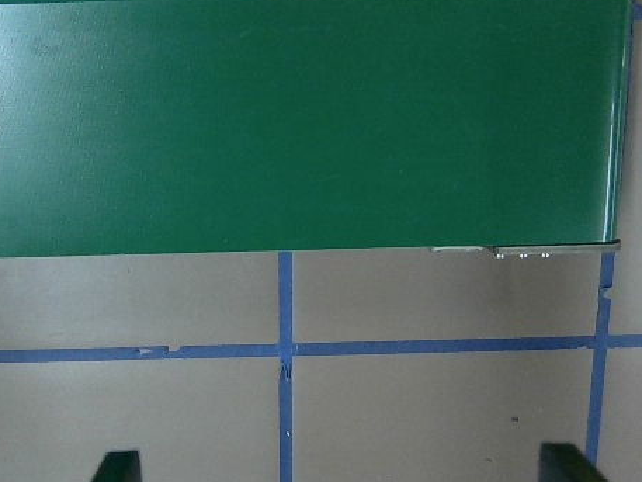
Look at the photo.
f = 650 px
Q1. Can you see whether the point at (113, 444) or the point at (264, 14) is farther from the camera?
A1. the point at (113, 444)

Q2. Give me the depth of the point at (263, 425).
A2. 50.6 centimetres

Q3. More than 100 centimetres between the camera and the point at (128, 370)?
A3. no

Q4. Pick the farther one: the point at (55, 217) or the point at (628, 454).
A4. the point at (628, 454)

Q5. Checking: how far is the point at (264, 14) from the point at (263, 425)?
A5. 30.4 centimetres

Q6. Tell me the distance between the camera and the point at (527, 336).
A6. 50.4 centimetres

